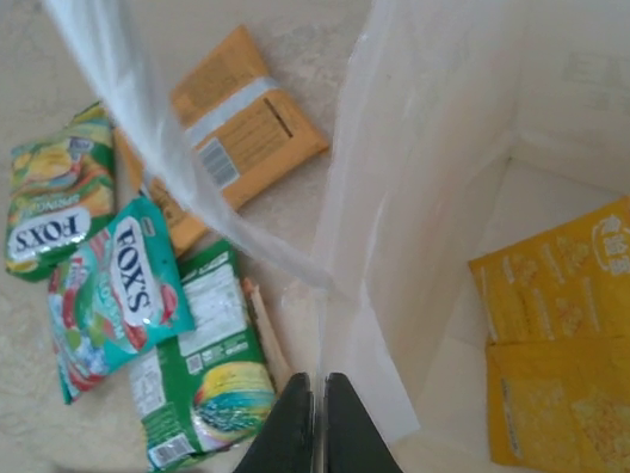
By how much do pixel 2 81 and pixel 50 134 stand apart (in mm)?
134

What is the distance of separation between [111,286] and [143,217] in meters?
0.064

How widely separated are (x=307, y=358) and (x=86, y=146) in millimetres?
313

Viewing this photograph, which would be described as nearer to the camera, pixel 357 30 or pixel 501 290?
pixel 501 290

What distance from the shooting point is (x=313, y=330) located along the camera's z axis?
36.7 cm

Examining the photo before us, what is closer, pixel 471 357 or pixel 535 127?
pixel 535 127

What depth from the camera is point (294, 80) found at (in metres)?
0.433

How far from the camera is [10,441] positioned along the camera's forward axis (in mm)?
442

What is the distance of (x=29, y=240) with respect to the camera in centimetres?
45.9

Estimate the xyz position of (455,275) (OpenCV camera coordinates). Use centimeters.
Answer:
(9.9, 2.7, 33.0)

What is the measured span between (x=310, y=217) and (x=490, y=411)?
0.643 ft

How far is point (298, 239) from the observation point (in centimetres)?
39.1

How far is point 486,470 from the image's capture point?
0.304 metres

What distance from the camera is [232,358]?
0.345m

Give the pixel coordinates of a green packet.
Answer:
(199, 367)

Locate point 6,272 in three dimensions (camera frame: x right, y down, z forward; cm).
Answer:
(-33.1, 3.9, 50.0)

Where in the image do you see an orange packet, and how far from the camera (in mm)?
[235, 122], 409 mm

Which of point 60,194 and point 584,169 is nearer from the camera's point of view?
point 584,169

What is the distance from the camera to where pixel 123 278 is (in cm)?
38.2
